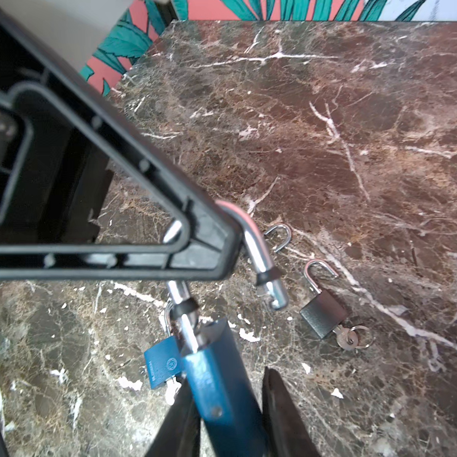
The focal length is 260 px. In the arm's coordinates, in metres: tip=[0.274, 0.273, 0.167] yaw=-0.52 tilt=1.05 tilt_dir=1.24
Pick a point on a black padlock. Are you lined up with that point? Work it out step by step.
Black padlock: at (322, 313)
Going straight down, the gripper lands at: (285, 396)
Offset right in the picture ≈ 0.042 m
Offset up in the picture ≈ 0.057 m
Picture right, in the arm's axes = (cos(yaw), sin(yaw)) = (cos(-0.52), sin(-0.52)) = (0.868, -0.497)
Picture up, in the arm's axes = (-sin(yaw), cos(yaw)) = (0.497, 0.868)
Move = offset right * picture right + offset up * picture up = 0.042 * (0.868, -0.497) + 0.057 * (0.497, 0.868) = (0.065, 0.029) m
Target = tip + move = (0.274, 0.273) + (0.065, 0.029) = (0.339, 0.302) m
Distance to move = sqrt(0.065^2 + 0.029^2) = 0.071 m
Lined up (within 0.02 m)? 0.071 >= 0.02, so no
